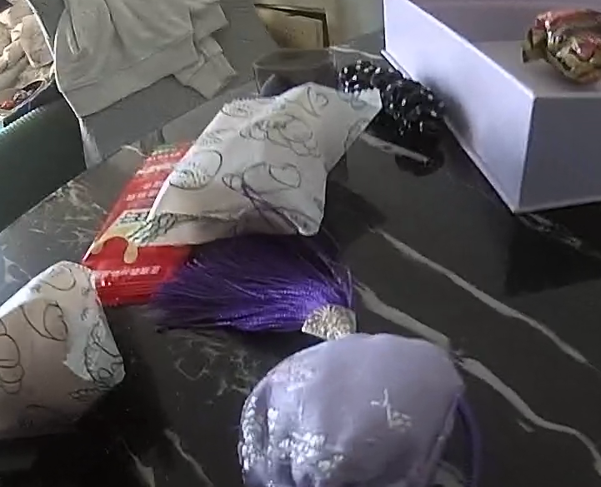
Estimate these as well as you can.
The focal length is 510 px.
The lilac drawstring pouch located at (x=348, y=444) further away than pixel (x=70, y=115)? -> nope
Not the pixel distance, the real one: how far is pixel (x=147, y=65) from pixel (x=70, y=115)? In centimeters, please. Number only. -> 19.4
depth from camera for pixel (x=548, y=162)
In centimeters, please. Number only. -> 20.2
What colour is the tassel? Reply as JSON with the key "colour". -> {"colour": "purple"}
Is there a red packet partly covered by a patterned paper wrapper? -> Yes, there is.
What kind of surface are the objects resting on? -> A dark, marble-patterned tabletop
